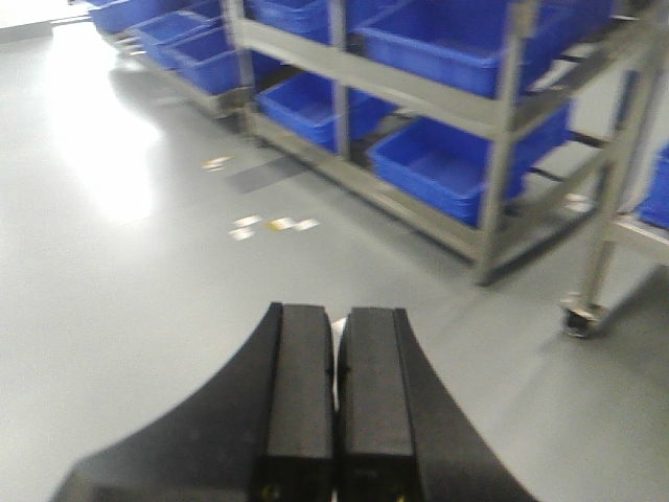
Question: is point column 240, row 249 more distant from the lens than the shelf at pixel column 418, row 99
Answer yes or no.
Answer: Yes.

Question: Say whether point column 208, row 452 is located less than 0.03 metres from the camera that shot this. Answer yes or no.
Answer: No.

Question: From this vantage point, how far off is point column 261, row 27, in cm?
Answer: It's about 206.7 centimetres away.

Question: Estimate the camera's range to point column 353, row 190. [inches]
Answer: Around 81.2 inches.

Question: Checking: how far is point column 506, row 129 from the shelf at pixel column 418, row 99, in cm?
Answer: Best guess: 30.2 centimetres.

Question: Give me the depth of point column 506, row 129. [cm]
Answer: I'd estimate 131.1 centimetres.

